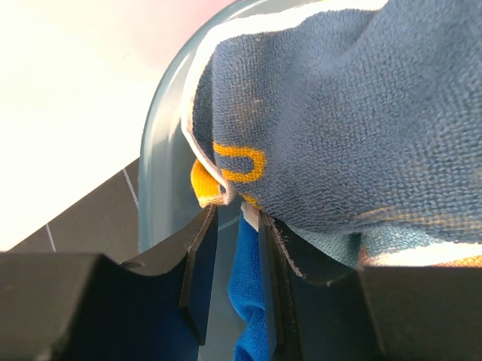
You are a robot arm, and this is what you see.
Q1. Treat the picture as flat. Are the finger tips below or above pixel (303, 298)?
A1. In the picture, the finger tips are above pixel (303, 298).

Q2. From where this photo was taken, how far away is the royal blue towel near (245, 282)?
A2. That's 15.6 cm.

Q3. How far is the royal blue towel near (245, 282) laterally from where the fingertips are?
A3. From here, 0.4 cm right.

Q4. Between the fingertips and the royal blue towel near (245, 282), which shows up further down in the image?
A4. The royal blue towel near (245, 282) is further down in the image.

